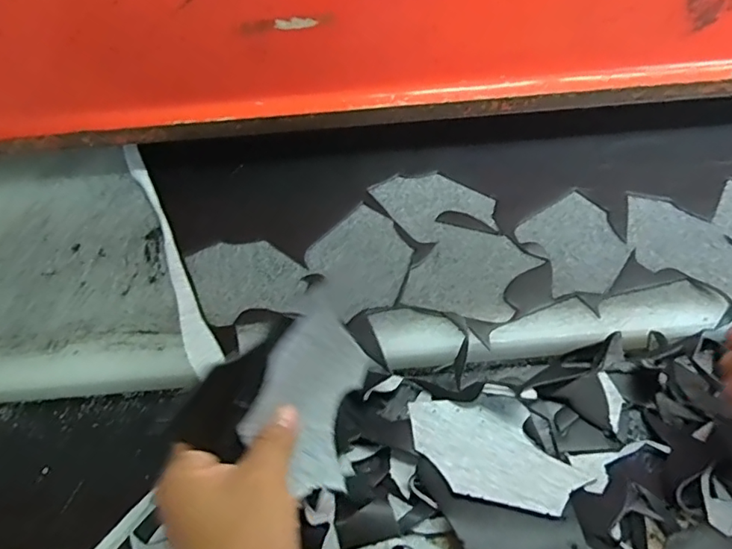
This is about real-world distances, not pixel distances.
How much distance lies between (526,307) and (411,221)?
0.494ft

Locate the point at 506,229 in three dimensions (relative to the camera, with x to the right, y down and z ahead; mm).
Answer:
(147, -48, 547)

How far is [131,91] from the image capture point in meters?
0.541

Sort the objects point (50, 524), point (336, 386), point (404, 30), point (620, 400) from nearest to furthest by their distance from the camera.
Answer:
point (336, 386) → point (50, 524) → point (620, 400) → point (404, 30)

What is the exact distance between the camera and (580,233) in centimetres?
53.8

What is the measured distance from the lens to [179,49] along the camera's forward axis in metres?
0.518

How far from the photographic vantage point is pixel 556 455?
0.434m

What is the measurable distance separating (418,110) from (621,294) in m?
0.285

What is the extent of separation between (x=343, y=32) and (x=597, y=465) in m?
0.462

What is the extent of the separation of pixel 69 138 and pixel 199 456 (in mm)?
442

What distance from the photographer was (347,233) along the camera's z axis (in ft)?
1.799

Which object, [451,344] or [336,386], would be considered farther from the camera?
[451,344]

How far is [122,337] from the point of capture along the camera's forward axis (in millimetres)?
477

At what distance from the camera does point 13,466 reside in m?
0.438

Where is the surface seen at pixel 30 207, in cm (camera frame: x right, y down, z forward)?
(-37.4, -7.5, 57.2)

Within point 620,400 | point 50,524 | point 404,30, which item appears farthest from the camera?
point 404,30

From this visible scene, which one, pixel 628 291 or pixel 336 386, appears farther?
pixel 628 291

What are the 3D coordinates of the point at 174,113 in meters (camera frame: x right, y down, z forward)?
(-0.210, -0.176, 0.562)

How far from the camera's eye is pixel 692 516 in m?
0.389

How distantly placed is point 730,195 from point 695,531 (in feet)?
1.198

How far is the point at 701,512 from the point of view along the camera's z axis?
1.278ft

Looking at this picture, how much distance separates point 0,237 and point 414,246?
44.0 centimetres

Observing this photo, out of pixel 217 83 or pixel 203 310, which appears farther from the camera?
pixel 217 83
